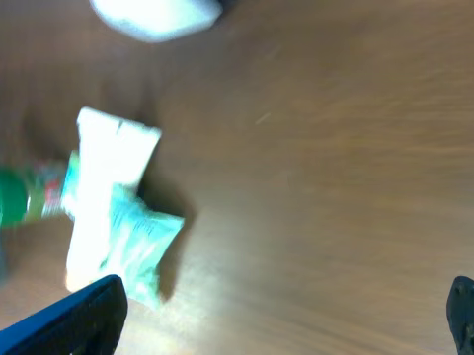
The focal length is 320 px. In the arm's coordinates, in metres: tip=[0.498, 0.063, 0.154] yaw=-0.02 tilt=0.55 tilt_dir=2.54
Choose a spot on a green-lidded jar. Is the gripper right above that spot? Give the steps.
Green-lidded jar: pixel (15, 192)
Where the gripper would land: (383, 196)
Offset right in the picture ≈ -0.382 m
Offset up in the picture ≈ -0.021 m
Picture right, in the arm's axes = (cos(yaw), sin(yaw)) = (cos(-0.02), sin(-0.02)) = (1.000, -0.020)
Picture up, in the arm's axes = (-sin(yaw), cos(yaw)) = (0.020, 1.000)
Move = offset right * picture right + offset up * picture up = -0.382 * (1.000, -0.020) + (-0.021) * (0.020, 1.000) = (-0.382, -0.013) m
New position = tip + move = (0.498, 0.063) + (-0.382, -0.013) = (0.116, 0.050) m
Distance to move = sqrt((-0.382)^2 + (-0.013)^2) = 0.382 m
Lined up (within 0.02 m)? 0.382 >= 0.02, so no
